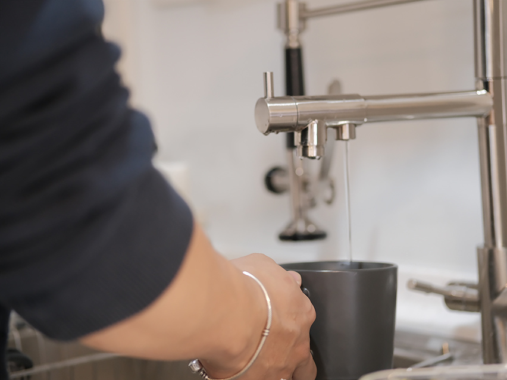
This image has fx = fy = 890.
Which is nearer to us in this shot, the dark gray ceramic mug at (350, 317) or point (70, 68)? Going with point (70, 68).
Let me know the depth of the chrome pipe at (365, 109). The chrome pipe at (365, 109) sits about 685 mm away.
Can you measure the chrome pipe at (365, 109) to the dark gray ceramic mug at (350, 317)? I'd say 161 mm.
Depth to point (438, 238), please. Approximately 981 mm.
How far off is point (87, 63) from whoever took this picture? About 489 mm from the camera.
